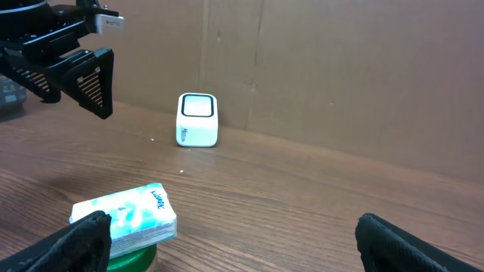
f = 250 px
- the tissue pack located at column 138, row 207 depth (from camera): 21 cm
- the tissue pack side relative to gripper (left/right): left
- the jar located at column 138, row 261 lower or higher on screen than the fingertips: lower
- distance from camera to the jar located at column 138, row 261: 19 cm
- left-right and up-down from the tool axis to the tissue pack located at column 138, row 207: 9 cm to the left and 7 cm down
